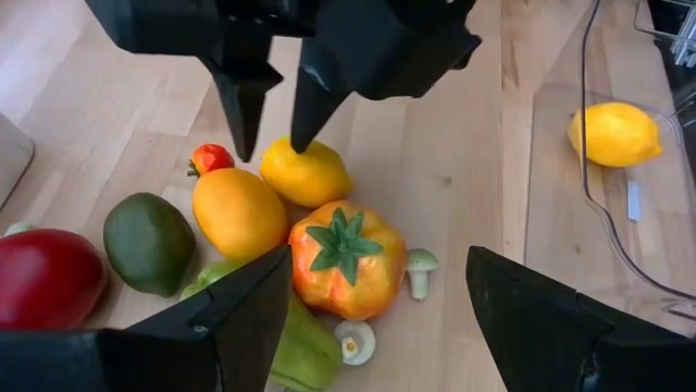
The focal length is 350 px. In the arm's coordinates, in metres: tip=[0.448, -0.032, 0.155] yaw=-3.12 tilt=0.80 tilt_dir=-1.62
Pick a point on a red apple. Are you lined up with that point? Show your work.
Red apple: pixel (45, 277)
Where the gripper would land if it went straight down: (356, 314)
Gap right in the image: about -0.186 m
Gap up in the image: about 0.019 m
Image right, in the arm's axes = (cos(yaw), sin(yaw)) = (cos(-3.12), sin(-3.12)) = (-1.000, -0.022)
Image up, in the arm's axes = (-sin(yaw), cos(yaw)) = (0.022, -1.000)
Move = gap right * image right + gap up * image up = -0.186 * (-1.000, -0.022) + 0.019 * (0.022, -1.000) = (0.186, -0.015) m
New position = tip + move = (0.448, -0.032) + (0.186, -0.015) = (0.634, -0.047) m
Distance to move = sqrt(0.186^2 + (-0.015)^2) = 0.187 m
Lined up (within 0.02 m)? 0.187 >= 0.02, so no
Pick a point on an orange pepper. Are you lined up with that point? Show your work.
Orange pepper: pixel (343, 261)
Where the gripper would land if it went straight down: (356, 314)
Gap right in the image: about -0.009 m
Gap up in the image: about 0.028 m
Image right, in the arm's axes = (cos(yaw), sin(yaw)) = (cos(-3.12), sin(-3.12)) = (-1.000, -0.022)
Image up, in the arm's axes = (-sin(yaw), cos(yaw)) = (0.022, -1.000)
Move = gap right * image right + gap up * image up = -0.009 * (-1.000, -0.022) + 0.028 * (0.022, -1.000) = (0.010, -0.028) m
New position = tip + move = (0.448, -0.032) + (0.010, -0.028) = (0.458, -0.060) m
Distance to move = sqrt(0.010^2 + (-0.028)^2) = 0.030 m
Lined up (within 0.02 m)? 0.030 >= 0.02, so no
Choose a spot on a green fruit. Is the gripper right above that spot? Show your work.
Green fruit: pixel (149, 242)
Where the gripper would land if it went straight down: (356, 314)
Gap right in the image: about -0.134 m
Gap up in the image: about 0.044 m
Image right, in the arm's axes = (cos(yaw), sin(yaw)) = (cos(-3.12), sin(-3.12)) = (-1.000, -0.022)
Image up, in the arm's axes = (-sin(yaw), cos(yaw)) = (0.022, -1.000)
Move = gap right * image right + gap up * image up = -0.134 * (-1.000, -0.022) + 0.044 * (0.022, -1.000) = (0.135, -0.041) m
New position = tip + move = (0.448, -0.032) + (0.135, -0.041) = (0.583, -0.073) m
Distance to move = sqrt(0.135^2 + (-0.041)^2) = 0.141 m
Lined up (within 0.02 m)? 0.141 >= 0.02, so no
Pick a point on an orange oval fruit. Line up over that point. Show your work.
Orange oval fruit: pixel (240, 212)
Where the gripper would land if it went straight down: (356, 314)
Gap right in the image: about -0.076 m
Gap up in the image: about 0.062 m
Image right, in the arm's axes = (cos(yaw), sin(yaw)) = (cos(-3.12), sin(-3.12)) = (-1.000, -0.022)
Image up, in the arm's axes = (-sin(yaw), cos(yaw)) = (0.022, -1.000)
Move = gap right * image right + gap up * image up = -0.076 * (-1.000, -0.022) + 0.062 * (0.022, -1.000) = (0.077, -0.060) m
New position = tip + move = (0.448, -0.032) + (0.077, -0.060) = (0.525, -0.092) m
Distance to move = sqrt(0.077^2 + (-0.060)^2) = 0.098 m
Lined up to begin with (within 0.02 m)? 0.098 >= 0.02, so no
